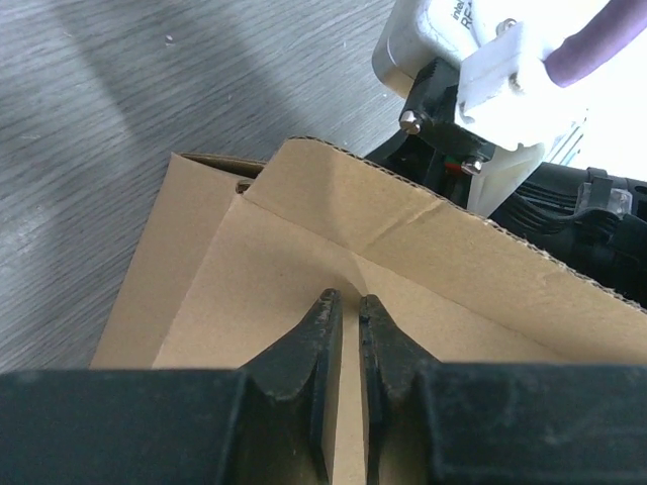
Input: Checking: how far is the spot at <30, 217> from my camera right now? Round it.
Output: about 16 cm
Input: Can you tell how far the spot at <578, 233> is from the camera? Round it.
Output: about 15 cm
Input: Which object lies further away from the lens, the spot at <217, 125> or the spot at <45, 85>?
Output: the spot at <217, 125>
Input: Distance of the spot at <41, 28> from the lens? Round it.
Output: about 14 cm
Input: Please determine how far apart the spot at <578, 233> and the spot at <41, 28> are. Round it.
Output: about 19 cm
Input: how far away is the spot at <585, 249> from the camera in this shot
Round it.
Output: about 15 cm
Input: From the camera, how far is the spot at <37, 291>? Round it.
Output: about 17 cm
